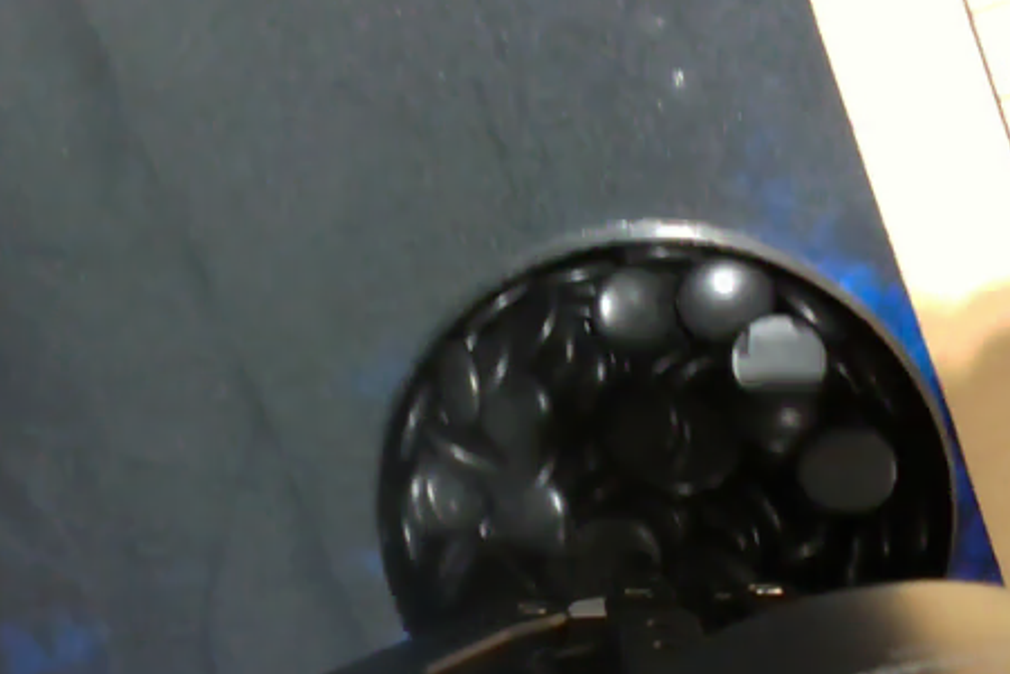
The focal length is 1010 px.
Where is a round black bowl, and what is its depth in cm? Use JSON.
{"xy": [668, 426], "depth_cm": 23.1}
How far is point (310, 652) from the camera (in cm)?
29.8
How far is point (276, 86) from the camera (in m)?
0.276
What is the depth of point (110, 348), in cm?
29.3
